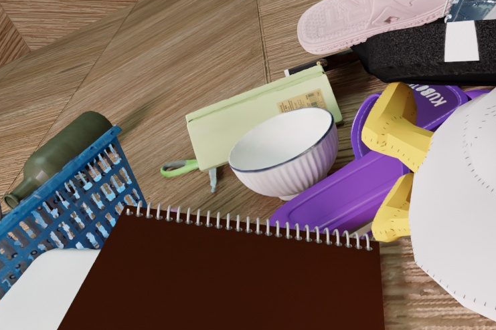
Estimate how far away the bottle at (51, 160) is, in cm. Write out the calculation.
Opposite edges: (4, 200), (105, 116)
True span ≈ 20.7 cm
Span in pixels = √((105 - 4)² + (200 - 116)²) = 131 px
Focal length ≈ 610 px
Distance = focal length × true span / span in pixels = 610 × 20.7 / 131 = 96.4 cm
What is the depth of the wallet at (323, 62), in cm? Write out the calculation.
Opposite edges: (286, 76), (356, 54)
True span ≈ 10.2 cm
Span in pixels = √((356 - 286)² + (76 - 54)²) = 73 px
Distance = focal length × true span / span in pixels = 610 × 10.2 / 73 = 85.2 cm
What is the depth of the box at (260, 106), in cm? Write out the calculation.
Opposite edges: (192, 144), (333, 91)
True span ≈ 19.3 cm
Span in pixels = √((333 - 192)² + (144 - 91)²) = 151 px
Distance = focal length × true span / span in pixels = 610 × 19.3 / 151 = 78.0 cm
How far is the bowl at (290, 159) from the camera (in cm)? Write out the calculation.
Opposite edges: (238, 179), (333, 119)
True span ≈ 11.8 cm
Span in pixels = √((333 - 238)² + (179 - 119)²) = 112 px
Distance = focal length × true span / span in pixels = 610 × 11.8 / 112 = 64.3 cm
